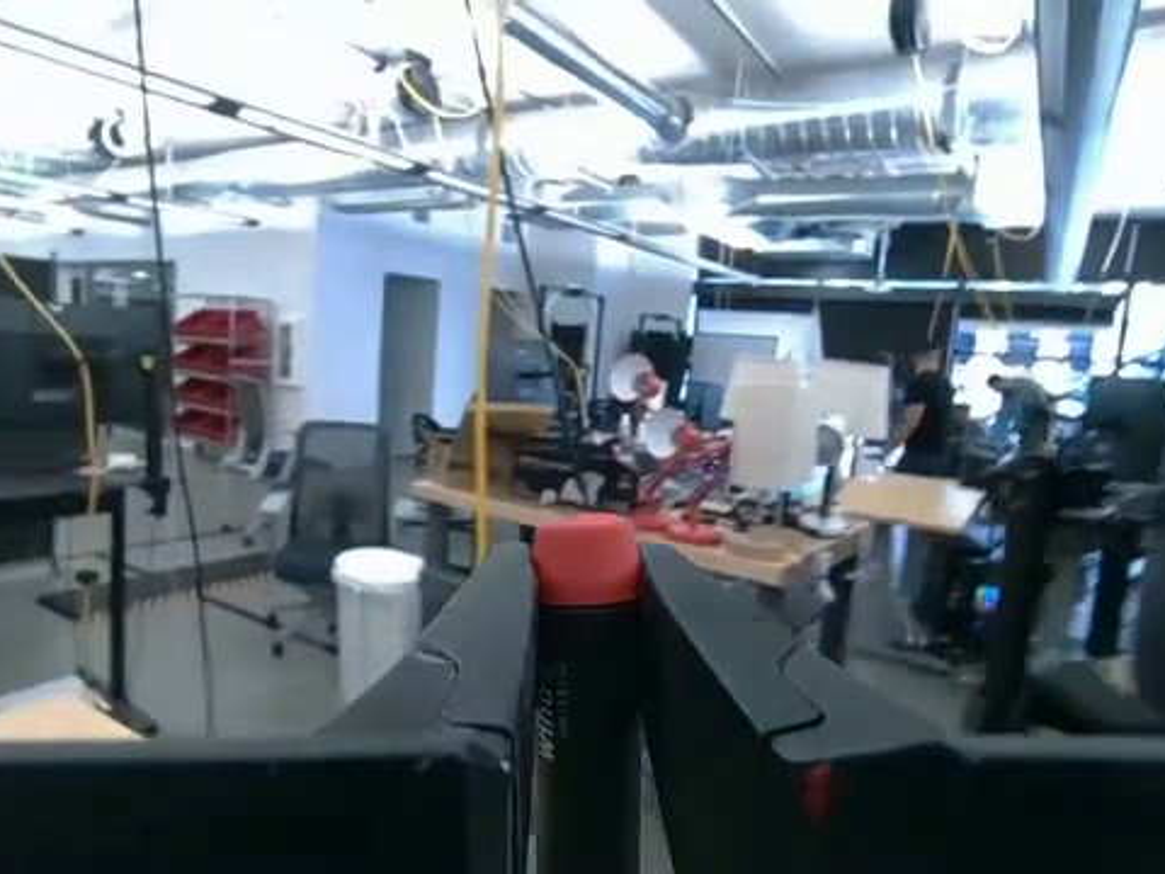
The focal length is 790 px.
Prompt: What is the distance between the camera and the red end cap @ <586, 559>? Roughly is fine.
Response: Roughly 9 cm.

